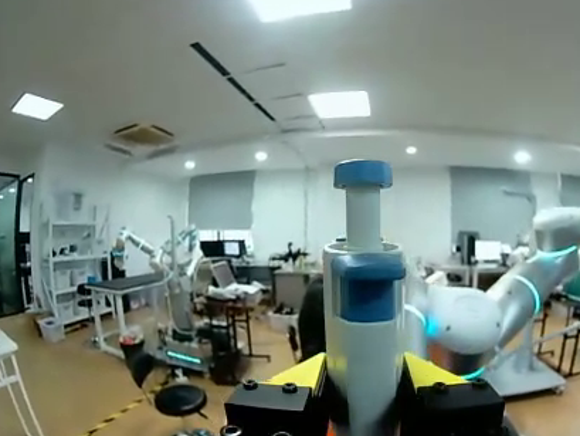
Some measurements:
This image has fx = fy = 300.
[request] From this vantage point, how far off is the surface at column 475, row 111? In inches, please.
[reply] The depth is 108.8 in.
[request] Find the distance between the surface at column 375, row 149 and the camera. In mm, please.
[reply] 4386 mm.
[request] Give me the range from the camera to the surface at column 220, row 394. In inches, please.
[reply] The surface at column 220, row 394 sits about 81.7 in away.
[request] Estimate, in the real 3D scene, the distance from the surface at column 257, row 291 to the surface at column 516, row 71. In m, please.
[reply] It's about 2.929 m.
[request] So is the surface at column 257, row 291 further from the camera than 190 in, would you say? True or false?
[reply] False
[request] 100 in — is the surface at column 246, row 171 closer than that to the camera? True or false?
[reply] False
